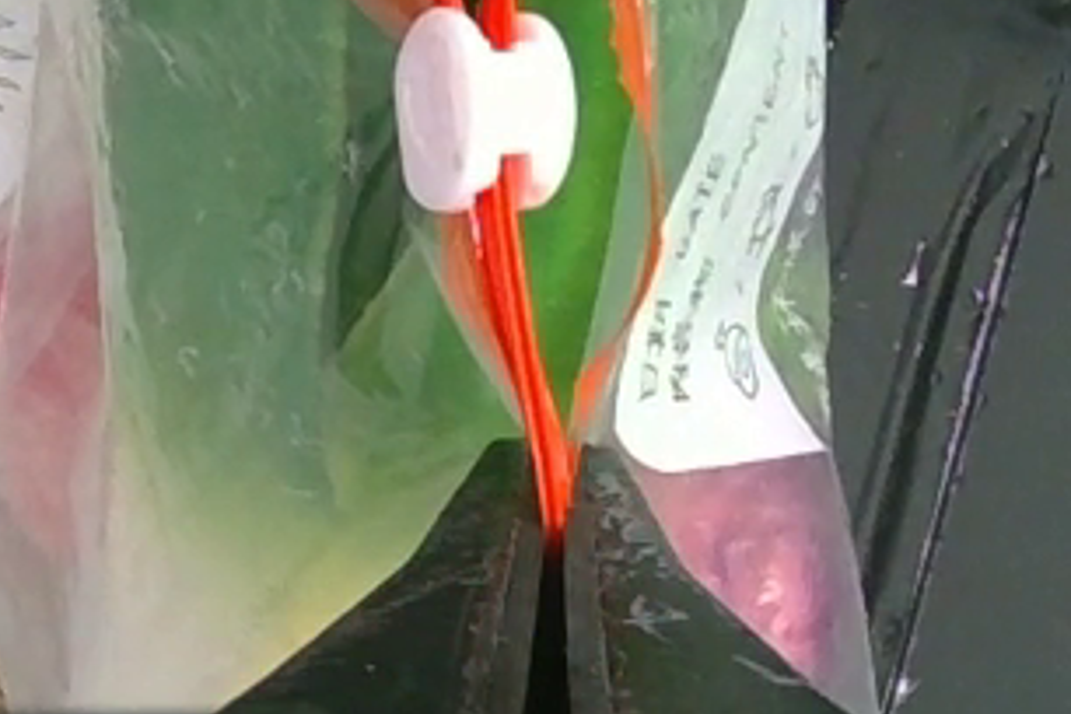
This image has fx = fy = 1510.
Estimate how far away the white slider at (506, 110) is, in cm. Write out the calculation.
True size: about 1.4 cm
Endpoints: (397, 110), (575, 110)
Size in pixels = 575 - 397 = 178 px
Depth = focal length * true size / size in pixels = 1510 * 1.4 / 178 = 11.9 cm
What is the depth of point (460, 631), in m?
0.095
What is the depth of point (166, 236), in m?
0.146
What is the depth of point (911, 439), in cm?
36.3
